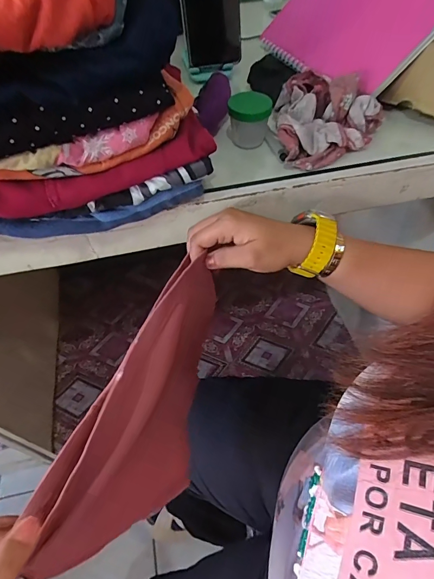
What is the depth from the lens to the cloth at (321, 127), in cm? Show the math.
Edge pixels: (274, 119), (382, 119)
Physical span parallel to the image plane: about 12.9 cm
Span in the image = 382 - 274 = 108 px
Focal length: about 350 px
Distance = focal length * physical span / span in the image = 350 * 12.9 / 108 = 41.8 cm
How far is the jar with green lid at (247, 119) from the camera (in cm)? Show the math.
Edge pixels: (250, 90), (249, 149)
Physical span parallel to the image plane: about 7.0 cm
Span in the image = sqrt((250 - 249)^2 + (149 - 90)^2) = 59 px
Distance = focal length * physical span / span in the image = 350 * 7.0 / 59 = 41.5 cm
